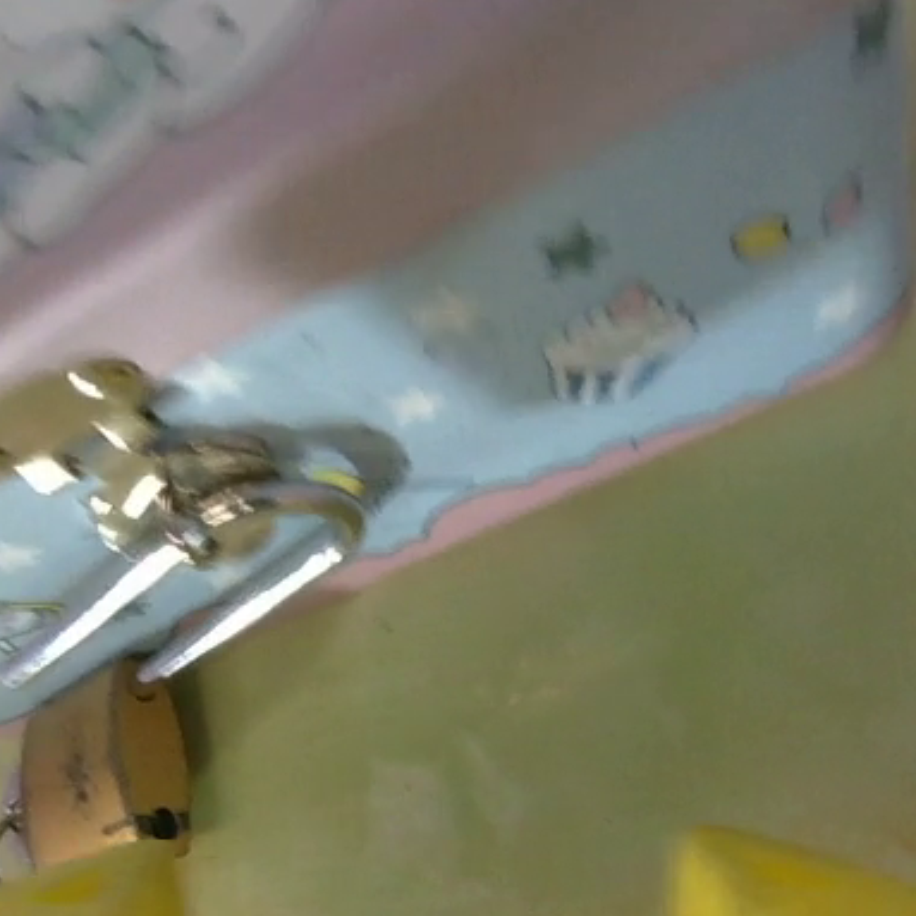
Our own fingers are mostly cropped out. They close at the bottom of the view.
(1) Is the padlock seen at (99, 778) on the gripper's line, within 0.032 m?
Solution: No
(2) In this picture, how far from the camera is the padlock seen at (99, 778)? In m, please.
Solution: 0.136 m
